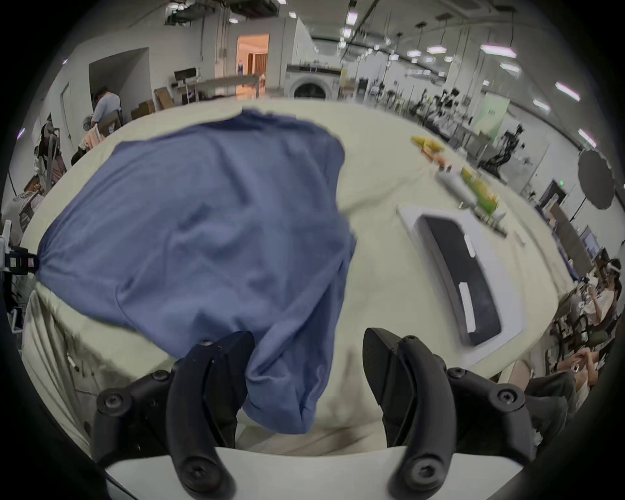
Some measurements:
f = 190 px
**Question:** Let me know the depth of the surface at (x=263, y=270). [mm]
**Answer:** 155

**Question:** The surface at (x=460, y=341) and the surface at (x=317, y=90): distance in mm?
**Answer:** 2313

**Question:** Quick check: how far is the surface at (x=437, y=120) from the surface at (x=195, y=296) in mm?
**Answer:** 5248

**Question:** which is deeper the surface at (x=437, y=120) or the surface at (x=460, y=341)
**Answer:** surface at (x=437, y=120)

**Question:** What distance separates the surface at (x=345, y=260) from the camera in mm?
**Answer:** 166

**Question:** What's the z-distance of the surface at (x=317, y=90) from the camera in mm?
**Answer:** 1523

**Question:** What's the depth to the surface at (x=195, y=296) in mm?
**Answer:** 134

